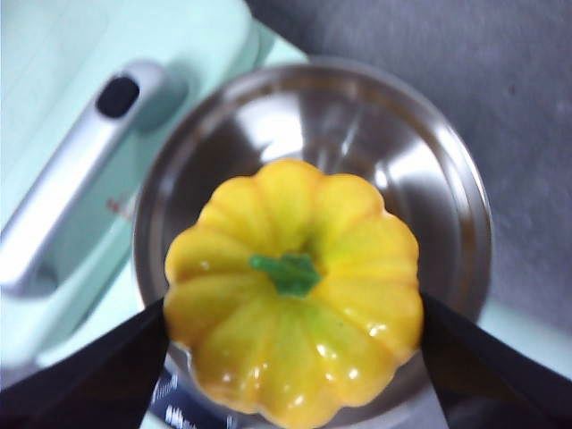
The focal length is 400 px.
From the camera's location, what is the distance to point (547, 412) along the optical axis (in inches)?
2.62

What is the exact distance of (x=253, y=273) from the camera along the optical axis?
0.367ft

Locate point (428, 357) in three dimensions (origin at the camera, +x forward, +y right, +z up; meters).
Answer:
(0.107, 0.036, -0.038)

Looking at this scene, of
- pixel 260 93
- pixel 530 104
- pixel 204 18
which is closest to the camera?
pixel 260 93

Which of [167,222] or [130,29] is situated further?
[130,29]

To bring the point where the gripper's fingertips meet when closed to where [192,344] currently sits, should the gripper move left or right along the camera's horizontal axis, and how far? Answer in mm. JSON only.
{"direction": "left", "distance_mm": 26}

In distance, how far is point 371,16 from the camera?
1.064 ft

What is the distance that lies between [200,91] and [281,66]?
2.67 inches

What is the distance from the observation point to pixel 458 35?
320 millimetres

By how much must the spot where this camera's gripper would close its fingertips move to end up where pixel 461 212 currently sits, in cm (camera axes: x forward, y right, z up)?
(5.0, 7.1, 3.0)

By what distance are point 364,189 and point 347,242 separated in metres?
0.018

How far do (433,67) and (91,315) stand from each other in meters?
0.309

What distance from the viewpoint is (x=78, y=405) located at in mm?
76

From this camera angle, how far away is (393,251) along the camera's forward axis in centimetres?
11.0

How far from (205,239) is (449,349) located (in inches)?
2.71

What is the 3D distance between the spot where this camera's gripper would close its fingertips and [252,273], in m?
0.021

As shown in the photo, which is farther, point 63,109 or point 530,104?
point 530,104

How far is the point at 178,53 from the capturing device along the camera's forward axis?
0.746 feet

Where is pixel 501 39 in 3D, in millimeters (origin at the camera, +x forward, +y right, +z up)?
(319, 164, 137)

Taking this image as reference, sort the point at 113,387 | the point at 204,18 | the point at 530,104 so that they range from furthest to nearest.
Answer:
the point at 530,104 > the point at 204,18 > the point at 113,387

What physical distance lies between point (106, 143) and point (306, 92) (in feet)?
0.318

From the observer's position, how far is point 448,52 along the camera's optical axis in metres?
0.320

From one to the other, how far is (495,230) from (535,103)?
0.343 feet

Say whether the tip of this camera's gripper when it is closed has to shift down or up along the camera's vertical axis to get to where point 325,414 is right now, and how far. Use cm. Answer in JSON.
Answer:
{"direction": "down", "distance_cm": 1.8}

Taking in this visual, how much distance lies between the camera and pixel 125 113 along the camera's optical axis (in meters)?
0.193

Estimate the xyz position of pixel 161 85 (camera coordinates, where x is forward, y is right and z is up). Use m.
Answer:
(0.201, -0.065, 0.064)
